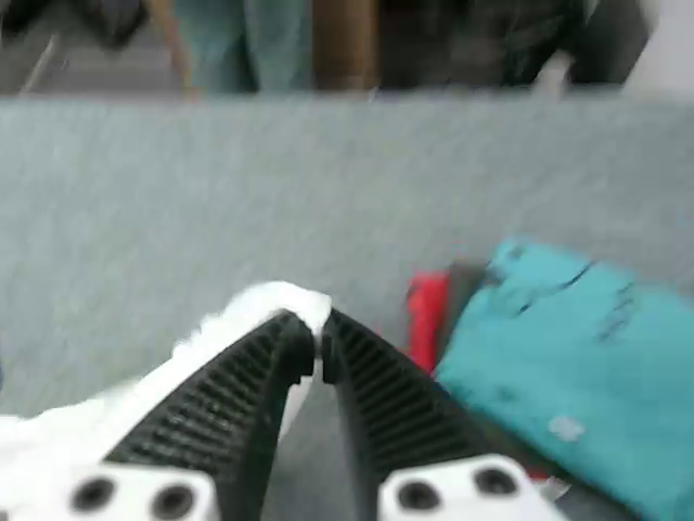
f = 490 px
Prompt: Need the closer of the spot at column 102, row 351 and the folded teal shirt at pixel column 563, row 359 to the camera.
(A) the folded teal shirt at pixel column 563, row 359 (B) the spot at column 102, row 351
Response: A

